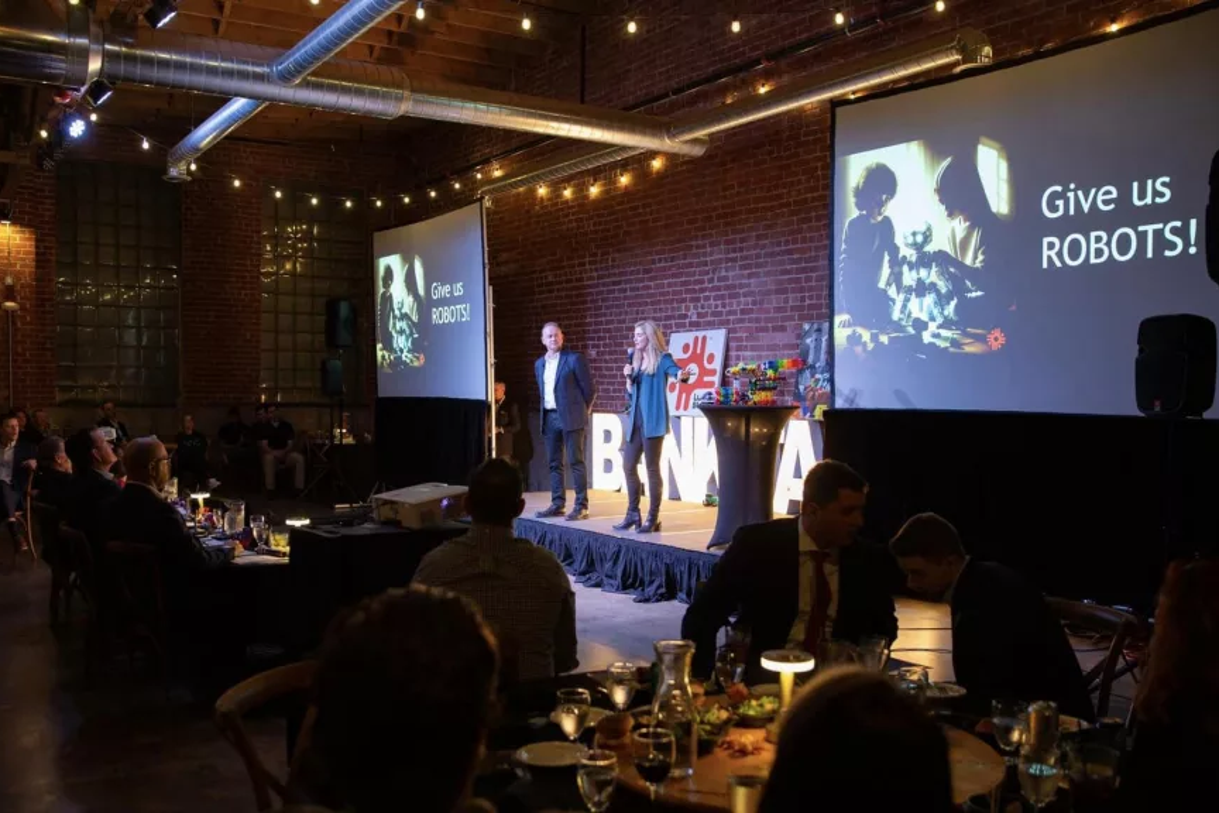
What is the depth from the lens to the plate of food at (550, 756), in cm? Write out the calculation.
Edges: (515, 752), (587, 752)
Real size across the view ≈ 13.8 cm
Apparent size = 587 - 515 = 72 px
Focal length ≈ 1050 px
Distance from the camera = focal length · real size / apparent size = 1050 · 13.8 / 72 = 201.2 cm
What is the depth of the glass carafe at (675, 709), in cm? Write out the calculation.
Edges: (671, 639), (676, 779)
Real size across the view ≈ 27.9 cm
Apparent size = √((676 - 671)² + (779 - 639)²) = 140 px
Distance from the camera = focal length · real size / apparent size = 1050 · 27.9 / 140 = 209.2 cm
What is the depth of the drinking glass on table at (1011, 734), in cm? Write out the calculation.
Edges: (1011, 700), (1009, 759)
Real size across the view ≈ 11.3 cm
Apparent size = √((1011 - 1009)² + (759 - 700)²) = 59 px
Distance from the camera = focal length · real size / apparent size = 1050 · 11.3 / 59 = 201.1 cm
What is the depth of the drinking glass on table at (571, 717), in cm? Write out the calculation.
Edges: (578, 687), (569, 740)
Real size across the view ≈ 10.7 cm
Apparent size = √((578 - 569)² + (740 - 687)²) = 54 px
Distance from the camera = focal length · real size / apparent size = 1050 · 10.7 / 54 = 208.1 cm
